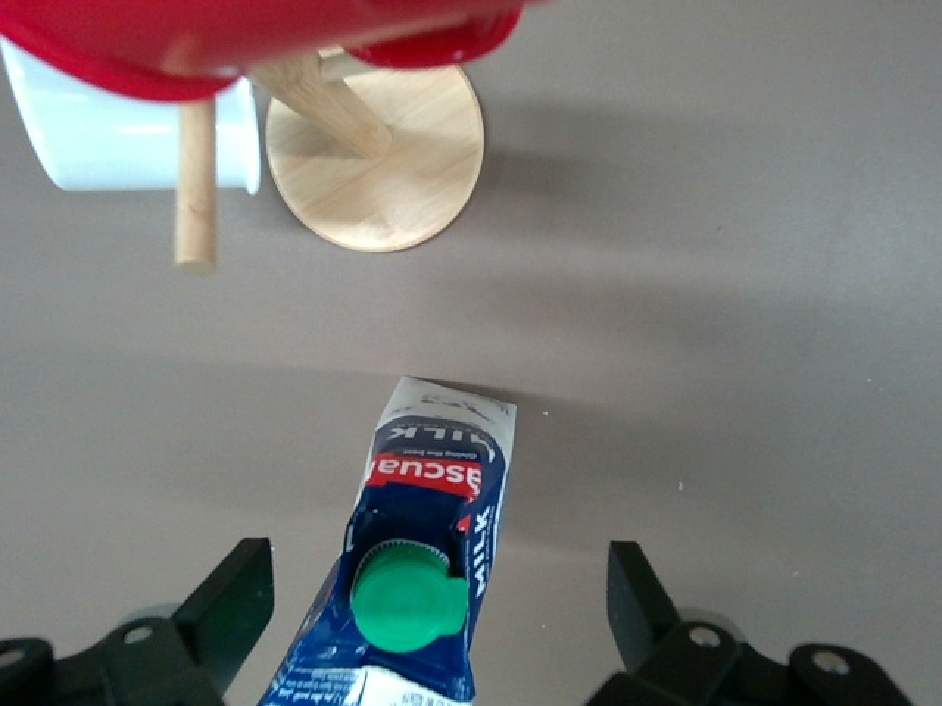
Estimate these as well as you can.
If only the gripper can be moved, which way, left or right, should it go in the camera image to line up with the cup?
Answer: Left.
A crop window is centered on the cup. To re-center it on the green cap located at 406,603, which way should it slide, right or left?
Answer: Right.
